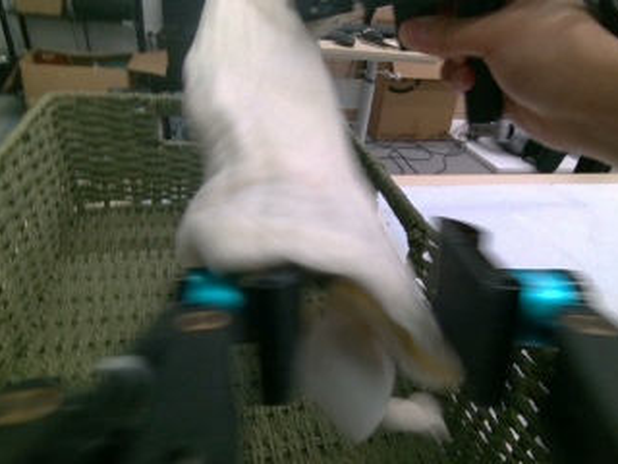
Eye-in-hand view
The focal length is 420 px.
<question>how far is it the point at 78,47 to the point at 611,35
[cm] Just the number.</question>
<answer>331.9</answer>
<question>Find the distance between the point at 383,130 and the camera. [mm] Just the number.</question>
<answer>2550</answer>
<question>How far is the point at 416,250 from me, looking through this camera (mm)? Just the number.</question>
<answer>247</answer>
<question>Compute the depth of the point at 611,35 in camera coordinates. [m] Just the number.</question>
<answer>0.190</answer>
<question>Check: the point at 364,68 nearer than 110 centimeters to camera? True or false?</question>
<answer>False</answer>
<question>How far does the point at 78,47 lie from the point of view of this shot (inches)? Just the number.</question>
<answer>111.4</answer>
